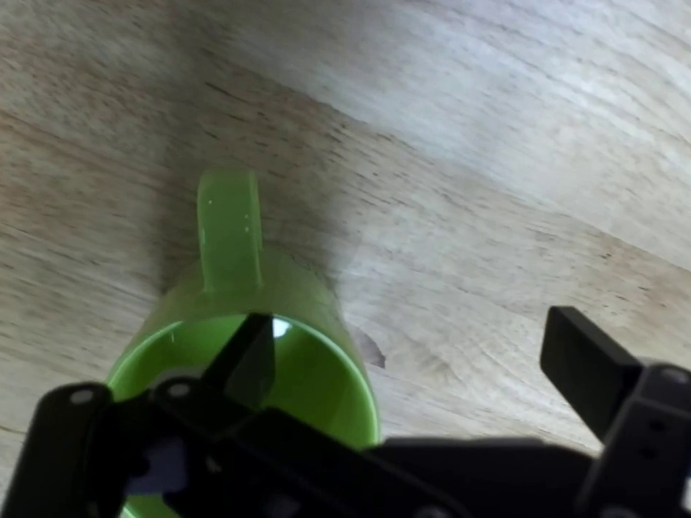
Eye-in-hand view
<question>Is pixel [600, 101] nearer the camera than pixel [656, 493], or is it the reverse?</question>
<answer>pixel [656, 493]</answer>
<question>What depth would a depth sensor at the camera report for pixel [384, 86] in centimetres?</question>
<answer>22.9 centimeters</answer>
<question>What depth does the camera see pixel [54, 331] at in centimetres?</question>
<answer>23.6 centimeters</answer>
